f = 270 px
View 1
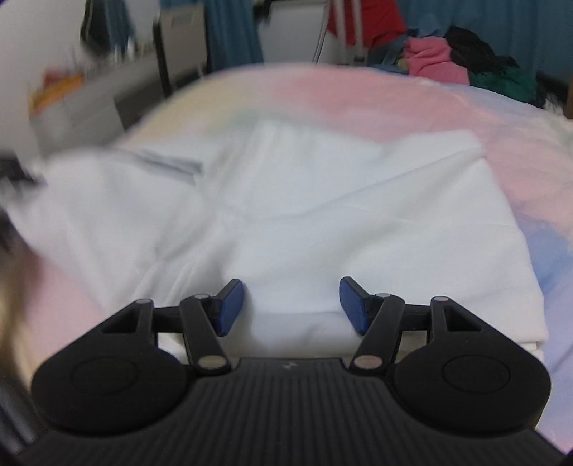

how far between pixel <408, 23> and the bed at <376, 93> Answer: ~1348 mm
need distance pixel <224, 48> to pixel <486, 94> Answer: ~1685 mm
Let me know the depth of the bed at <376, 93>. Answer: ~404 mm
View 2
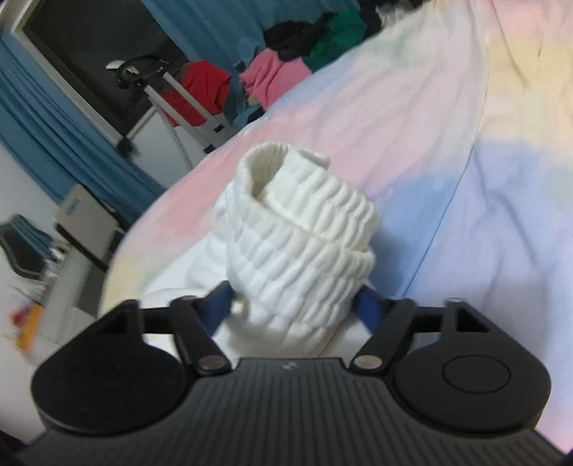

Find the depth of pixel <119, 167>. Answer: ~1638 mm
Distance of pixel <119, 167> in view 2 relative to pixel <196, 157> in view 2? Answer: ~621 mm
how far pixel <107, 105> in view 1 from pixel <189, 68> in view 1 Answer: ~495 mm
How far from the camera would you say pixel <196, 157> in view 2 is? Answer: ~1701 mm
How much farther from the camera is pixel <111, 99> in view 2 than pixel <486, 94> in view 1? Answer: 1039 mm
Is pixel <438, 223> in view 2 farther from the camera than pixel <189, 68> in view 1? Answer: No
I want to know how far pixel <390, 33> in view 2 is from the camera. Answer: ~421 mm
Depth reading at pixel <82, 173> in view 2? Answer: ~1494 mm
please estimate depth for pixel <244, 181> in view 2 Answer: ~109 mm
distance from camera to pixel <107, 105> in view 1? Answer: ~976 mm
